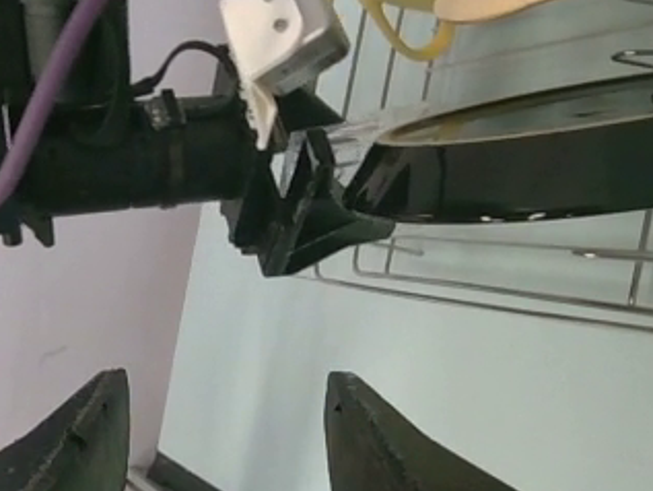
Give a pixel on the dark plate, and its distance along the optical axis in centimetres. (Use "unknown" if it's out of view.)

[596, 155], 25.9 centimetres

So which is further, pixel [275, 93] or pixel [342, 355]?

Pixel [342, 355].

